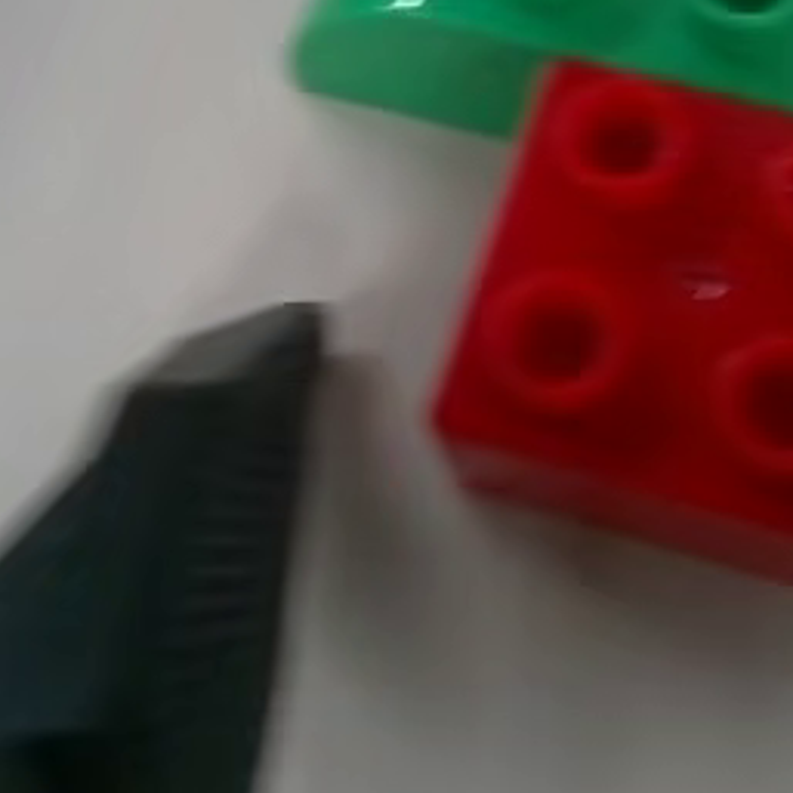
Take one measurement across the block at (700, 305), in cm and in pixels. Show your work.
Real size: about 3.4 cm
Endpoints: (636, 533), (758, 105)
Size in the image = sqrt((758 - 636)^2 + (533 - 105)^2) = 445 px
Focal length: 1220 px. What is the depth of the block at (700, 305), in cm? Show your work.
Depth = focal length * real size / size in the image = 1220 * 3.4 / 445 = 9.3 cm
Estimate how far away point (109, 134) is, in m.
0.119
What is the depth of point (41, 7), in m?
0.126
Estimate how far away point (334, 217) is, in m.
0.114
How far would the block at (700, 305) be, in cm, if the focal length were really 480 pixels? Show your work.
Depth = focal length * real size / size in the image = 480 * 3.4 / 445 = 3.7 cm
